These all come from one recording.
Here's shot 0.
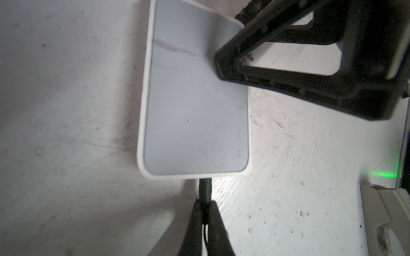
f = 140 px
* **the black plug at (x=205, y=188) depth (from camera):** 0.091 metres.
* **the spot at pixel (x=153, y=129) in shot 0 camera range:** 0.074 metres.
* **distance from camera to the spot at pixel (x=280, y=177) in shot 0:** 0.131 metres.
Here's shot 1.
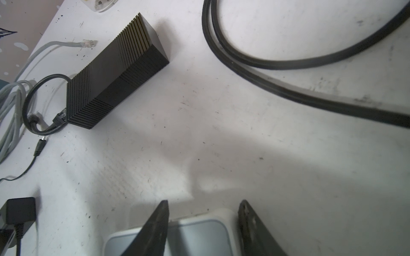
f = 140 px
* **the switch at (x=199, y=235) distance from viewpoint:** 0.085 metres.
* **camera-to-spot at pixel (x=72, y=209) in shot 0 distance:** 0.074 metres.
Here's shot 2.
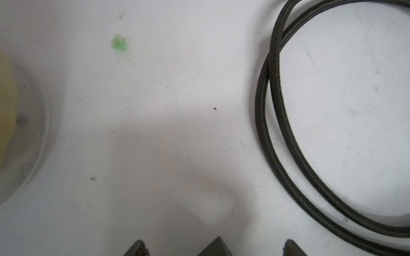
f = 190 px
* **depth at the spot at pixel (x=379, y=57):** 0.146 metres.
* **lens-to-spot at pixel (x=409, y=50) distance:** 0.150 metres.
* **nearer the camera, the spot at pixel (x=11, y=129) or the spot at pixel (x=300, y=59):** The spot at pixel (x=11, y=129).
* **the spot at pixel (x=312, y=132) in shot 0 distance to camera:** 0.158 metres.
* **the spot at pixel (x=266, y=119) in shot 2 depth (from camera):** 0.129 metres.
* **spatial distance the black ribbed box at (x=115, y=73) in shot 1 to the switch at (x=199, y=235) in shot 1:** 0.168 metres.
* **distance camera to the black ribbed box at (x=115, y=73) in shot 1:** 0.160 metres.
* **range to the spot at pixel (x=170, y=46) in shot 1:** 0.175 metres.
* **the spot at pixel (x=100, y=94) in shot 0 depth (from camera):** 0.085 metres.
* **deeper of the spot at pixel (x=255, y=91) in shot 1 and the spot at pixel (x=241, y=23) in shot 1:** The spot at pixel (x=241, y=23) in shot 1.
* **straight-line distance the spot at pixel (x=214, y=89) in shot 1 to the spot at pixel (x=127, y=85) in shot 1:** 0.107 metres.
